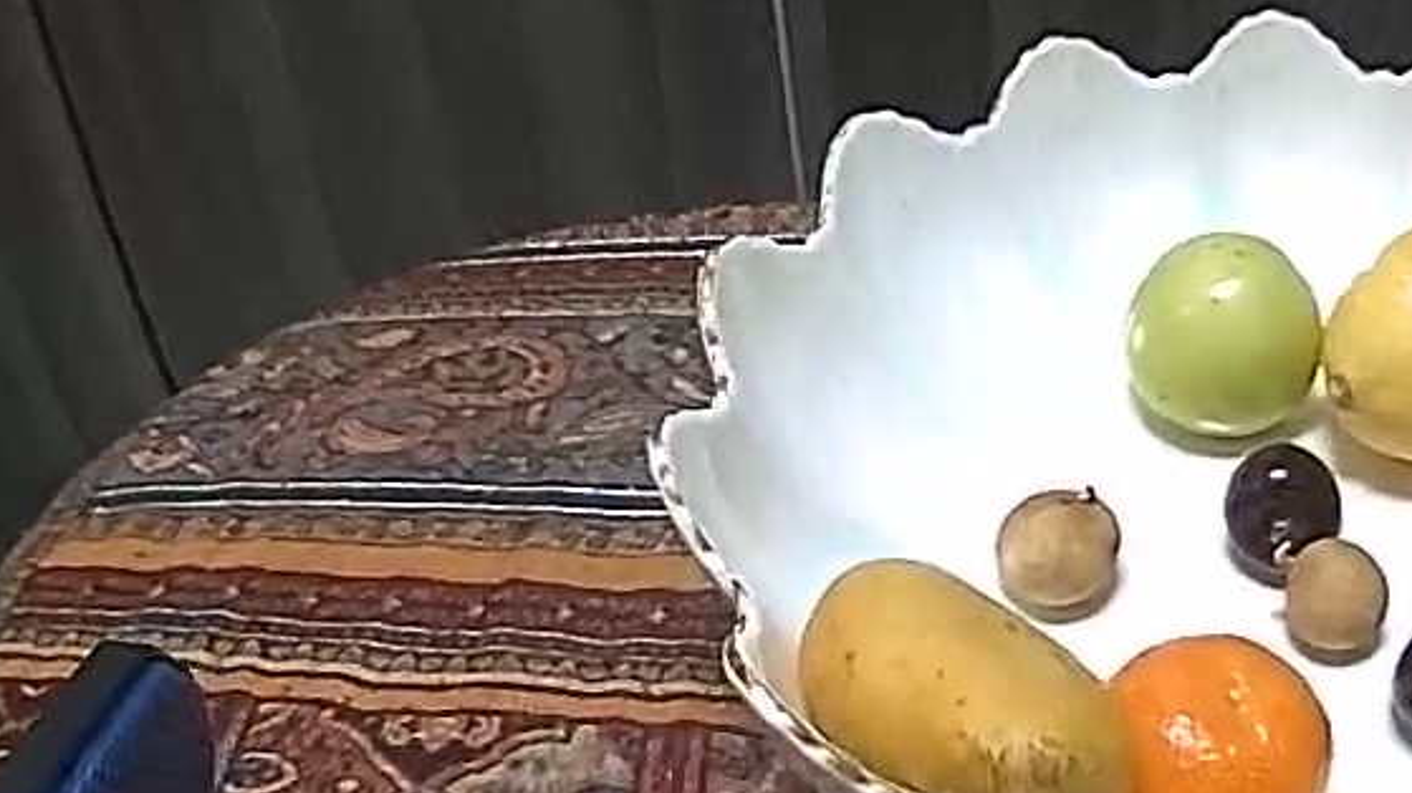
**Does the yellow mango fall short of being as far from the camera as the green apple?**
Yes

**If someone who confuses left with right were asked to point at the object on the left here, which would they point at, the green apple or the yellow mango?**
The green apple

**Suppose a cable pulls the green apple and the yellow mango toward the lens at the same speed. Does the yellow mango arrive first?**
Yes

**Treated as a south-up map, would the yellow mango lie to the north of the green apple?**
Yes

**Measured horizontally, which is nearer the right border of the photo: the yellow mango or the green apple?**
The green apple

